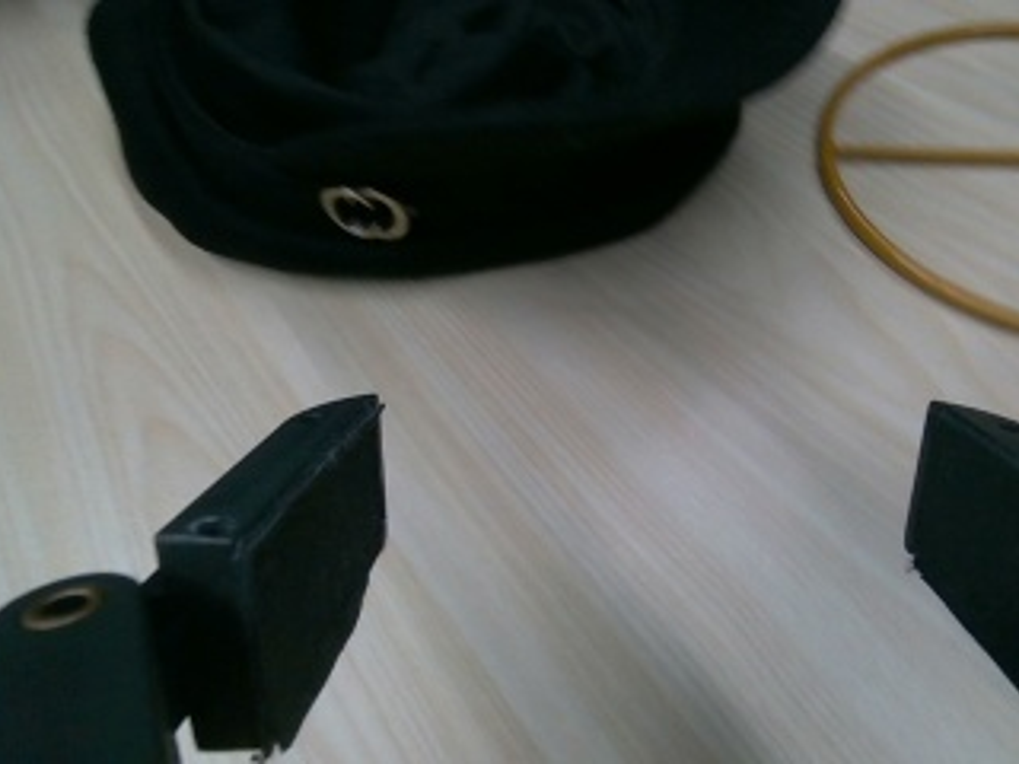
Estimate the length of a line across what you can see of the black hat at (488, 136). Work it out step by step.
Physical size ≈ 20.6 cm
Opposite edges: (122, 136), (730, 136)
Apparent size = 730 − 122 = 608 px
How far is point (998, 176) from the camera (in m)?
0.230
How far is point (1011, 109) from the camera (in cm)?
24.9
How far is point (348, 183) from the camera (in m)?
0.187
